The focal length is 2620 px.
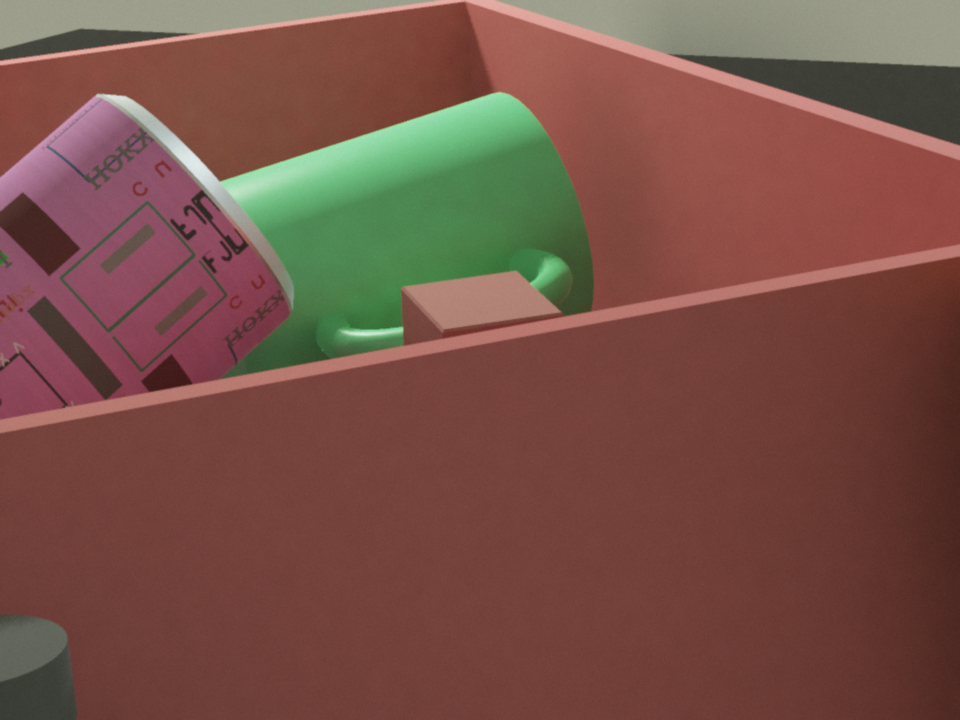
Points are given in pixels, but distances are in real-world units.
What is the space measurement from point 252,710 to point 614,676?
0.242 feet

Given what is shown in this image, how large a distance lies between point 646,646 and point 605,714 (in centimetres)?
1.6

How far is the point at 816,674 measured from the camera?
1.742 ft

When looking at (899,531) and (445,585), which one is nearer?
(445,585)

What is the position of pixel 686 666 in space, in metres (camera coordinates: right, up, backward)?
(0.041, -0.061, -0.519)

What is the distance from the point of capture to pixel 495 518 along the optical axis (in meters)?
0.496

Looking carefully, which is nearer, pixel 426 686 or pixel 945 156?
pixel 426 686

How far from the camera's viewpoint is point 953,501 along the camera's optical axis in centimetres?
53.3

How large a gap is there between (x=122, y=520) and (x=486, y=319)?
196mm

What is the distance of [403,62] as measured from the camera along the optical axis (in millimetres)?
885

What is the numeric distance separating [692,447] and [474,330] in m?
0.146

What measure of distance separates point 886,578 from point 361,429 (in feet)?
0.394

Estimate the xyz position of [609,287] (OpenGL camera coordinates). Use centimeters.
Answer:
(4.0, 2.3, -81.2)

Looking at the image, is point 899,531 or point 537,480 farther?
point 899,531

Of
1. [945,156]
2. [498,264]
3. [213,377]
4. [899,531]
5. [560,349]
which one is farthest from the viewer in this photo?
[498,264]

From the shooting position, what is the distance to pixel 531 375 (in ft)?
1.612

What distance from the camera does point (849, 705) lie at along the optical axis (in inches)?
21.10

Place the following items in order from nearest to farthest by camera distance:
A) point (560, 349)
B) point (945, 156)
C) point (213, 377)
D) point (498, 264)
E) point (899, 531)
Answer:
point (560, 349)
point (899, 531)
point (945, 156)
point (213, 377)
point (498, 264)

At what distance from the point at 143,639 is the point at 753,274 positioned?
28.4 cm

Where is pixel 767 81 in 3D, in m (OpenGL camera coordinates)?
(0.597, 0.579, -5.433)

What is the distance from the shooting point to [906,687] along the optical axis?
0.540m

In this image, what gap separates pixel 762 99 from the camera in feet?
2.263

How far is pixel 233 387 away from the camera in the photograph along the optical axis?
1.548 ft
